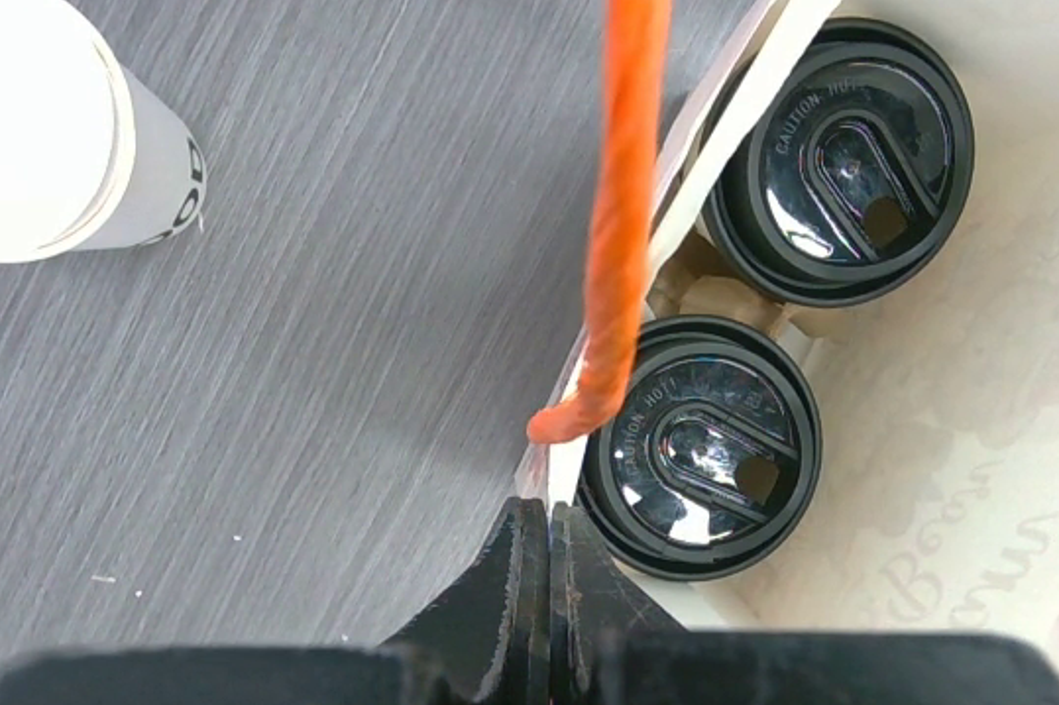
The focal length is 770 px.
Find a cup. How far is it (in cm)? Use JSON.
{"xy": [61, 156], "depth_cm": 22.9}
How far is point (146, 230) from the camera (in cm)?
30.3
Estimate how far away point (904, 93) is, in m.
0.28
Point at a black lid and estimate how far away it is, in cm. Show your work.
Pixel: (700, 480)
Endpoints: (650, 571), (763, 338)
Apparent size = √((763 - 650)² + (571 - 338)²) = 259 px
Real size ≈ 10.4 cm
Distance = focal length · real size / apparent size = 770 · 10.4 / 259 = 30.9 cm
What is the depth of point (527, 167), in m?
0.37
